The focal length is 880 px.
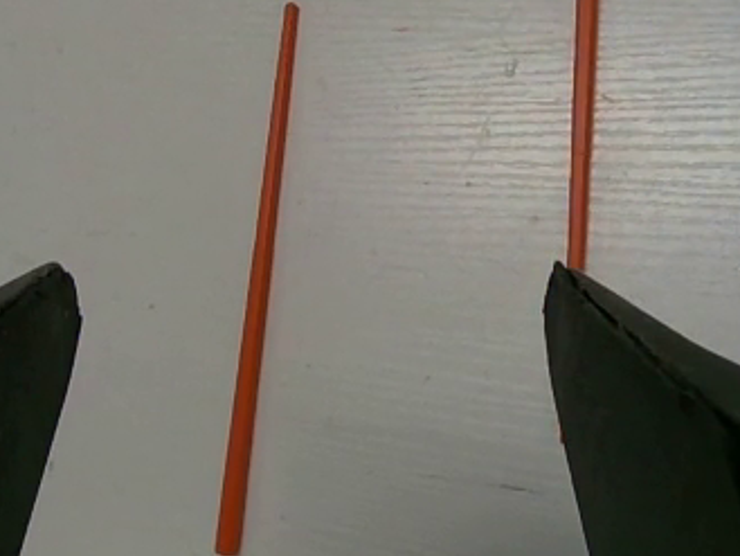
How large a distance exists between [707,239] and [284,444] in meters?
0.148

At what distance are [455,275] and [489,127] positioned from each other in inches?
1.89

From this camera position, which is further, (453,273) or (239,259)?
(239,259)

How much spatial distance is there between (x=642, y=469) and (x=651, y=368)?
0.013 meters

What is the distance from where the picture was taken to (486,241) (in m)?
0.276

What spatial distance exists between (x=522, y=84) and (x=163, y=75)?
134 mm

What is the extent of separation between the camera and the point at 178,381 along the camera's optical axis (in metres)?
0.312

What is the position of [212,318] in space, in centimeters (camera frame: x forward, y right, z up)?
(30.9, -5.5, -1.4)

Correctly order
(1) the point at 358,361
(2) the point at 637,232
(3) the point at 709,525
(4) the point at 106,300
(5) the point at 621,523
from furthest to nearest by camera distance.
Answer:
(4) the point at 106,300, (1) the point at 358,361, (2) the point at 637,232, (5) the point at 621,523, (3) the point at 709,525

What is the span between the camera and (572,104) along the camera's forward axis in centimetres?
26.8

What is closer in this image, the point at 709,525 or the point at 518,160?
the point at 709,525

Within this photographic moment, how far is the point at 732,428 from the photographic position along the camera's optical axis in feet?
0.278

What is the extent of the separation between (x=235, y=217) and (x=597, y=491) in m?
0.205

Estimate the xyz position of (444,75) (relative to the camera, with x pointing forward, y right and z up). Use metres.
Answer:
(0.283, 0.024, 0.066)

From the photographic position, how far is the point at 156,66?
322 mm

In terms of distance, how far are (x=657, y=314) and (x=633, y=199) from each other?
3.4 cm

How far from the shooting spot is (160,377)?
315mm

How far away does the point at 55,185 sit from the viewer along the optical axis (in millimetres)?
335

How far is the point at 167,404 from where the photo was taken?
313mm

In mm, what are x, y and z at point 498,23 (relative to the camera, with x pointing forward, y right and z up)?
(277, 41, 81)

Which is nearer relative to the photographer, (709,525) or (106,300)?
(709,525)

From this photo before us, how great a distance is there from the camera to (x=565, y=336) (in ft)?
0.456

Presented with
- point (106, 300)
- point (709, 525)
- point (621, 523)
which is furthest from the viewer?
point (106, 300)
